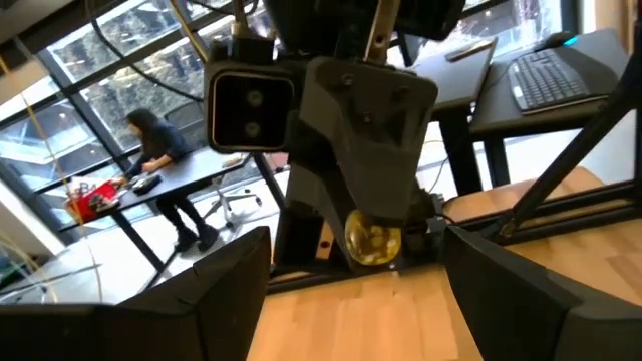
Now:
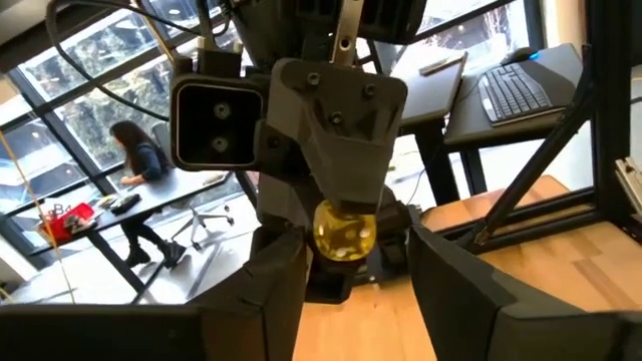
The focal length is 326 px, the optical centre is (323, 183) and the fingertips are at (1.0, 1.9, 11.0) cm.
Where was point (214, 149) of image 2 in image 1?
[246, 134]
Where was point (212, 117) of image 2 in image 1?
[245, 105]
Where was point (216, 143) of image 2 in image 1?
[248, 129]
